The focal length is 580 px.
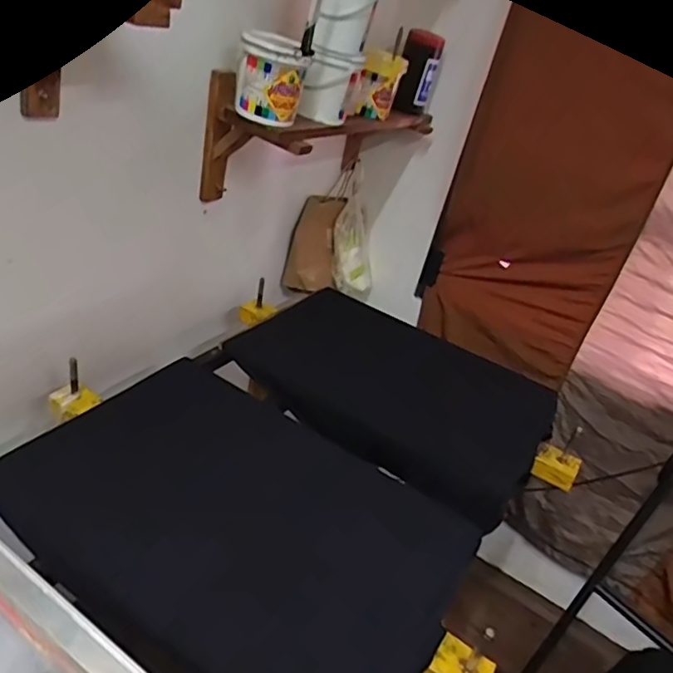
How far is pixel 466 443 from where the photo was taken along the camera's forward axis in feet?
4.489

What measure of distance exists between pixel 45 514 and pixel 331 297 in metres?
0.844

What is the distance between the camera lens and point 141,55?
54.67 inches

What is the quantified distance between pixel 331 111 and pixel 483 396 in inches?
27.07

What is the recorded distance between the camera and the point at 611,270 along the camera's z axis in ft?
4.497

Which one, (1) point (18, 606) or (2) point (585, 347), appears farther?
(2) point (585, 347)

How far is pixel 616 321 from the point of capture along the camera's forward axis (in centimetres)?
143.5

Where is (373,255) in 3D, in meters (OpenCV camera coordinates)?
(0.103, -0.225, 1.619)

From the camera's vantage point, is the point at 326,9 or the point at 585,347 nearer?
the point at 326,9

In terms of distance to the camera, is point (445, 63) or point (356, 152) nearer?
point (445, 63)

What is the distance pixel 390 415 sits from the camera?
57.24 inches

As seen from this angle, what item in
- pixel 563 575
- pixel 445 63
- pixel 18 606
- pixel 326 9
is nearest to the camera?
pixel 18 606

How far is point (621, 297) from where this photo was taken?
140.3 cm

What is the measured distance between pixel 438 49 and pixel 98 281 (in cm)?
97.8

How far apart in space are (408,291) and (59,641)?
1216mm

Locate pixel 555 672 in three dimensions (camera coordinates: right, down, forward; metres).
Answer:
(0.626, 0.960, 1.663)

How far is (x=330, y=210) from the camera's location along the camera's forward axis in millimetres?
1549

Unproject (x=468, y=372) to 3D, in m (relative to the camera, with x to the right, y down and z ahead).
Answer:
(0.296, 0.081, 1.309)

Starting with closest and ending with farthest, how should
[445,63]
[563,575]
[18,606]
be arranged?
[18,606] → [445,63] → [563,575]

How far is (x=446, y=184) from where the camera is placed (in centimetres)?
144.7

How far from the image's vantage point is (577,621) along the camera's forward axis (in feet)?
5.676

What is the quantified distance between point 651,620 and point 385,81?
160.2 cm

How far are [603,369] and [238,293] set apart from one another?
95.8 centimetres
